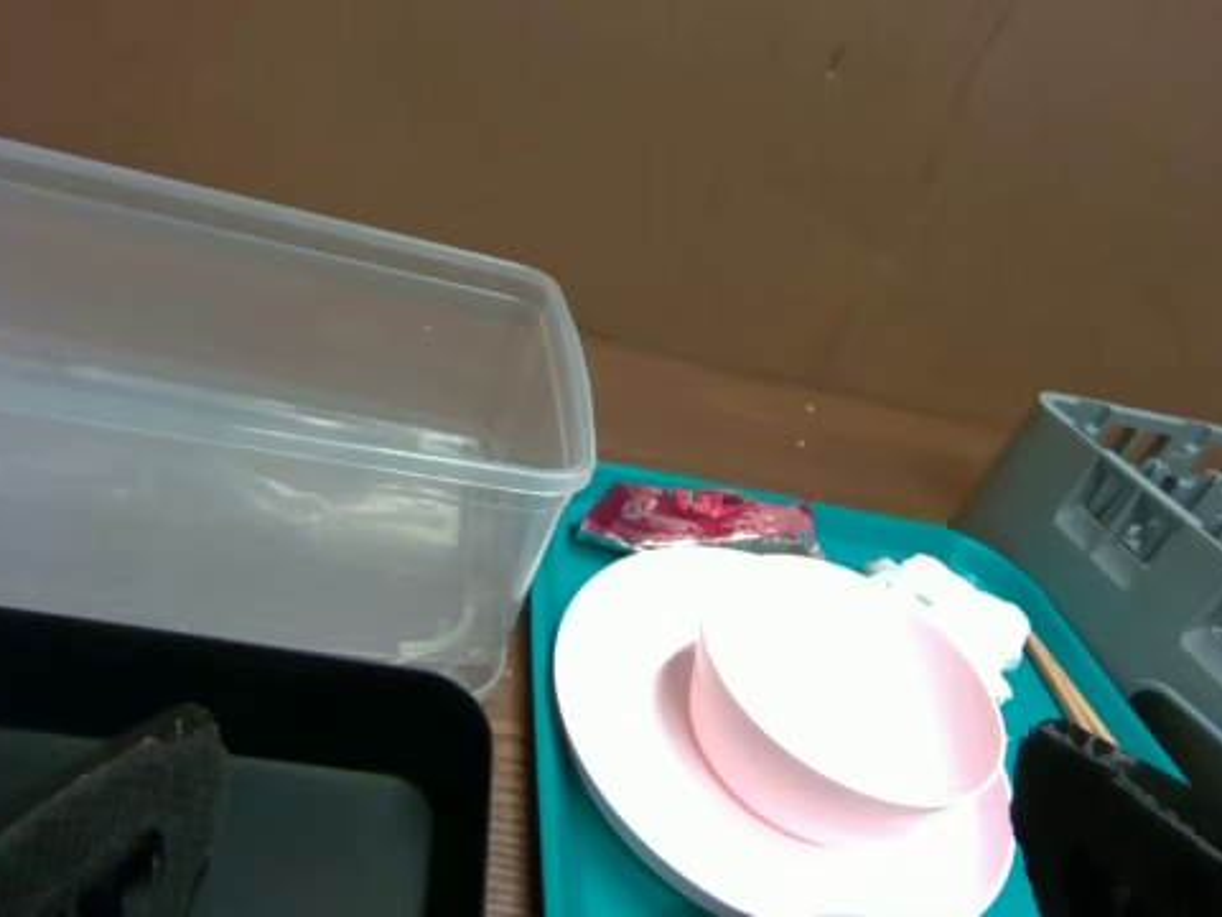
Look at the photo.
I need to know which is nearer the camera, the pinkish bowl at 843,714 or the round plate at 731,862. The round plate.
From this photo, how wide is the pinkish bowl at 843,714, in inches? 4.3 inches.
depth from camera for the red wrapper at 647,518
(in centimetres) 39.6 centimetres.
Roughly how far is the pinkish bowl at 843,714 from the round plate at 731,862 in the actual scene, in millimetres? 100 millimetres.
